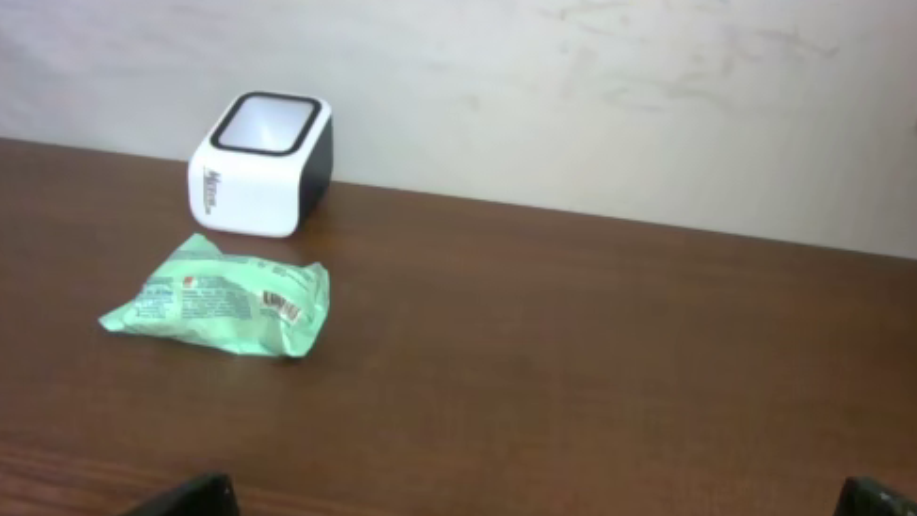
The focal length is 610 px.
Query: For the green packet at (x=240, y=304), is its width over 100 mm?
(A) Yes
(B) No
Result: B
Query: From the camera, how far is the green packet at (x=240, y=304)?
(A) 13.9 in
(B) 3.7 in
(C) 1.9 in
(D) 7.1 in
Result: A
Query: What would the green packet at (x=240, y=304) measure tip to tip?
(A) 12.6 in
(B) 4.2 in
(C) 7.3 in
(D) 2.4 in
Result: B
